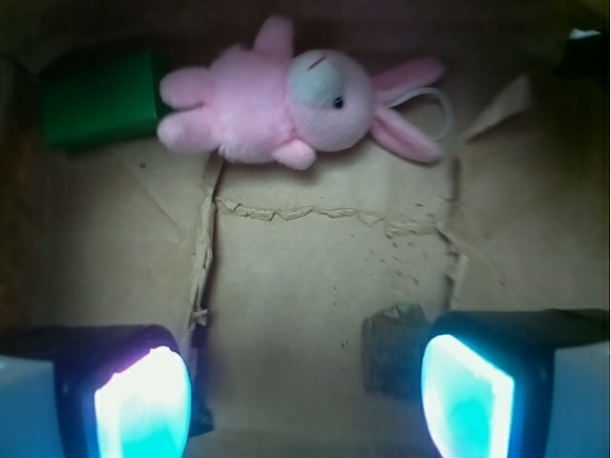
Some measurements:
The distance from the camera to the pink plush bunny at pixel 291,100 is 10.8 centimetres.
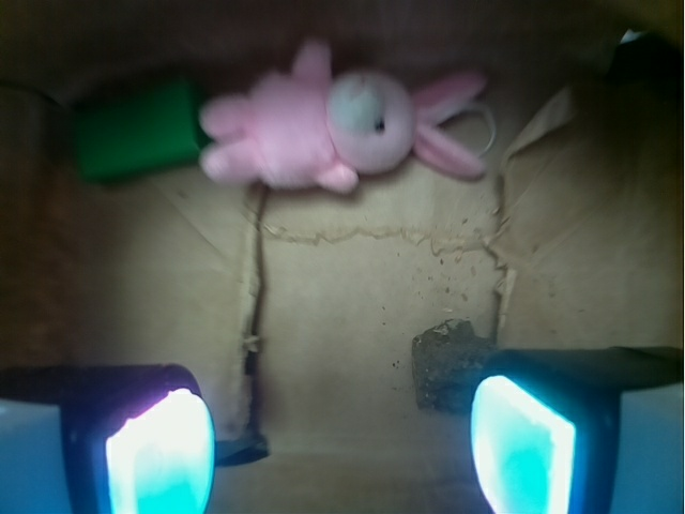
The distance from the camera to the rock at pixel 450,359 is 15.1 centimetres.
